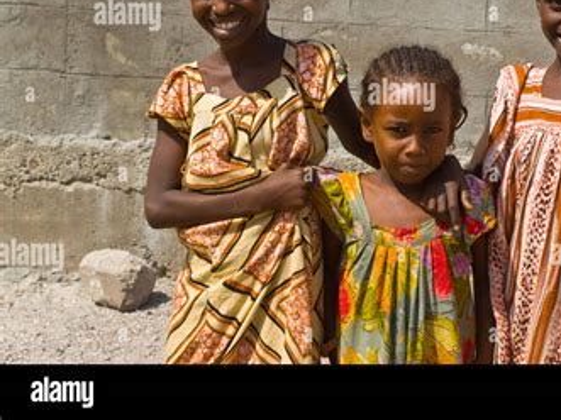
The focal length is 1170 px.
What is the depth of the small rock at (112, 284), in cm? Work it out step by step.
Opposite edges: (79, 278), (156, 278)
Actual size ≈ 35.1 cm
Apparent size = 156 - 79 = 77 px
Depth = focal length * actual size / apparent size = 1170 * 35.1 / 77 = 533.3 cm
